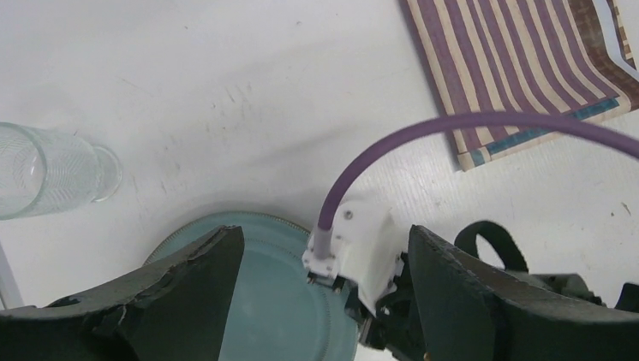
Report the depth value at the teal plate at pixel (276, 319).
It's roughly 374 mm from the lens.
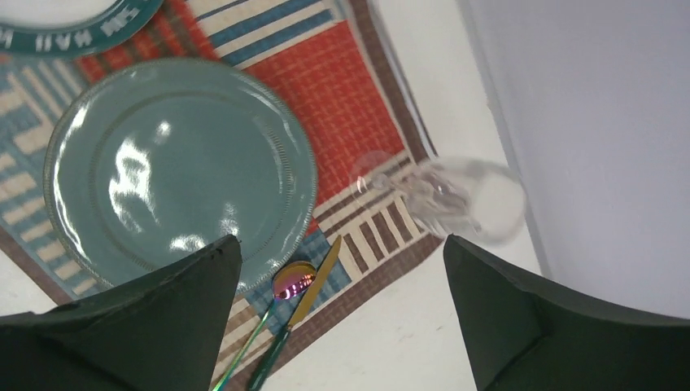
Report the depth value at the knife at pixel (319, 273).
It's roughly 392 mm from the lens.
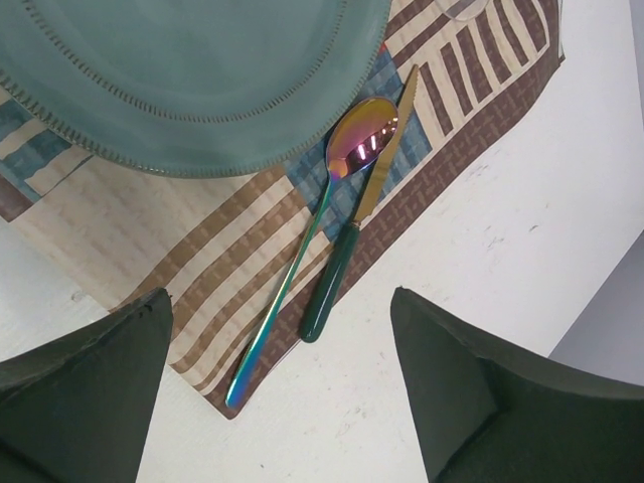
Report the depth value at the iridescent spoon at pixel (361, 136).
It's roughly 262 mm from the lens.
